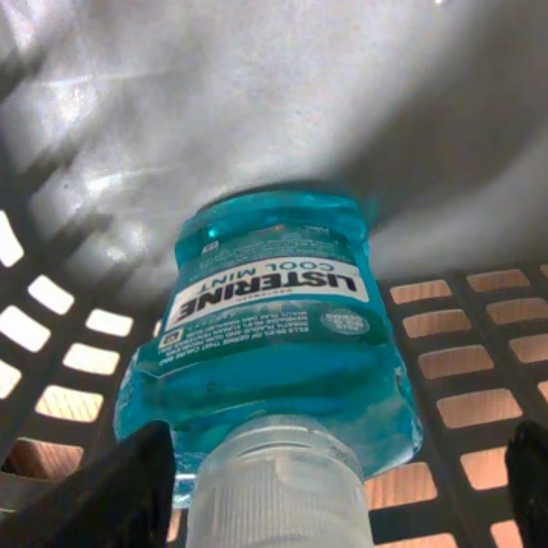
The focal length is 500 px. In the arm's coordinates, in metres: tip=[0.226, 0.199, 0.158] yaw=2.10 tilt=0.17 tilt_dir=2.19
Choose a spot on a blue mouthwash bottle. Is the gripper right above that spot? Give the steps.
Blue mouthwash bottle: pixel (274, 347)
Spot straight below the gripper: (332, 449)
Gap right in the image ≈ -0.009 m
Gap up in the image ≈ 0.010 m
Image right, in the arm's axes = (cos(yaw), sin(yaw)) = (cos(2.10), sin(2.10)) = (-0.505, 0.863)
Image up, in the arm's axes = (-sin(yaw), cos(yaw)) = (-0.863, -0.505)
Move = gap right × image right + gap up × image up = -0.009 × (-0.505, 0.863) + 0.010 × (-0.863, -0.505) = (-0.004, -0.013) m
New position = tip + move = (0.226, 0.199) + (-0.004, -0.013) = (0.222, 0.186) m
Length of the move = √((-0.004)² + (-0.013)²) = 0.014 m
Lined up (within 0.02 m)? 0.014 < 0.02, so yes
